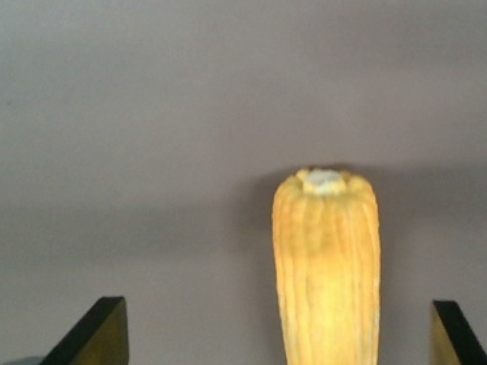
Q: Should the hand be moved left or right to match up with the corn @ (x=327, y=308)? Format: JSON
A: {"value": "right"}
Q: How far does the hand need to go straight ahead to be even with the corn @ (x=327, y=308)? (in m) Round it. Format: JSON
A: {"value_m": 0.07}
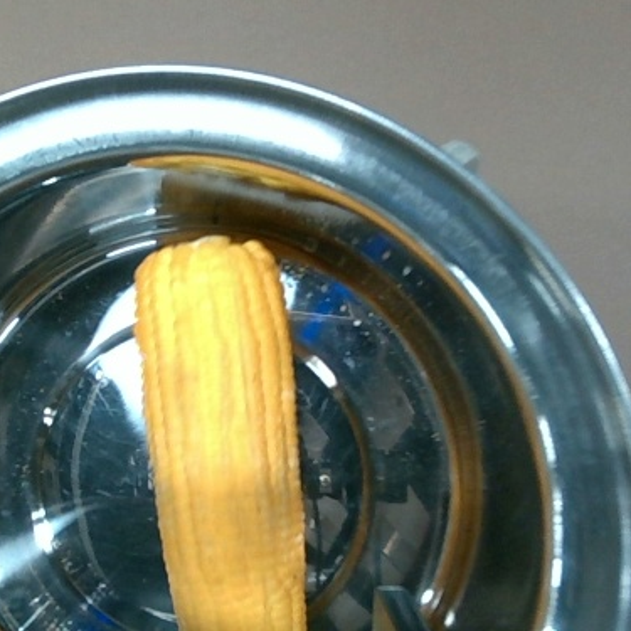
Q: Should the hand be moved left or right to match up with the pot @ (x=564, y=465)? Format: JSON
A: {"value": "right"}
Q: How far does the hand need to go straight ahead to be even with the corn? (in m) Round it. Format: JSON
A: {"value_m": 0.02}
